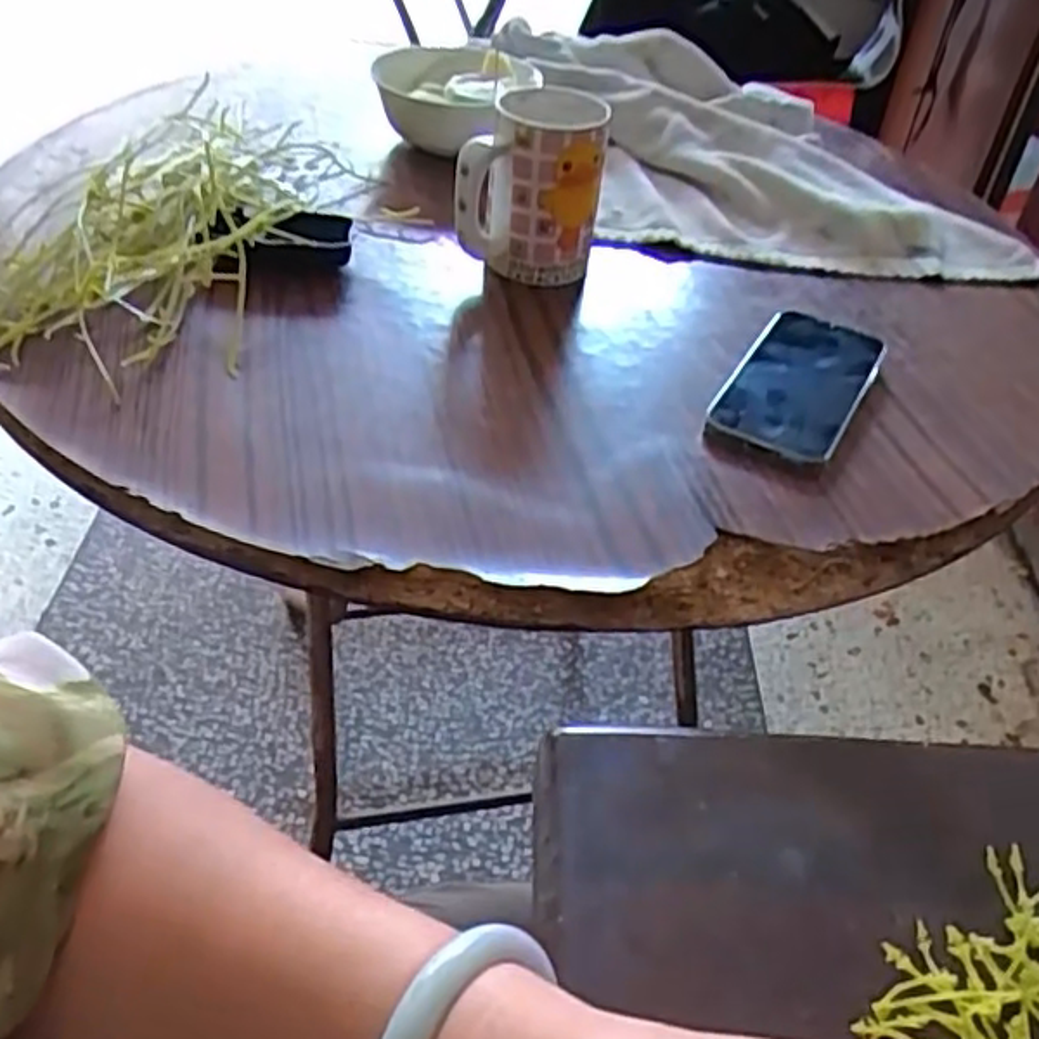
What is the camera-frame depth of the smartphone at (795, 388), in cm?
64.8
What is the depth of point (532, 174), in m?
0.68
